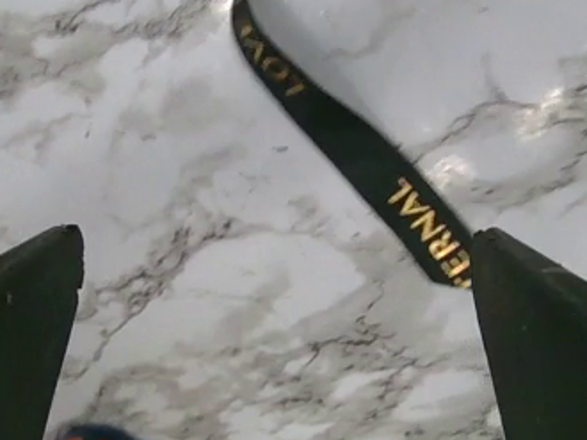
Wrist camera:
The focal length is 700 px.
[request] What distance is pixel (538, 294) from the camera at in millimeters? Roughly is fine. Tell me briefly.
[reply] About 110 mm.
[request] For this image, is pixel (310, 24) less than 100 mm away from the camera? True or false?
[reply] false
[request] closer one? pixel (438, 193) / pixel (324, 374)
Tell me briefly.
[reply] Pixel (438, 193) is closest.
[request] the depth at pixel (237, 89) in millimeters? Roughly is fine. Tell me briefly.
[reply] 264 mm.
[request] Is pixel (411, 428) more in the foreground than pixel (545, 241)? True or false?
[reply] false
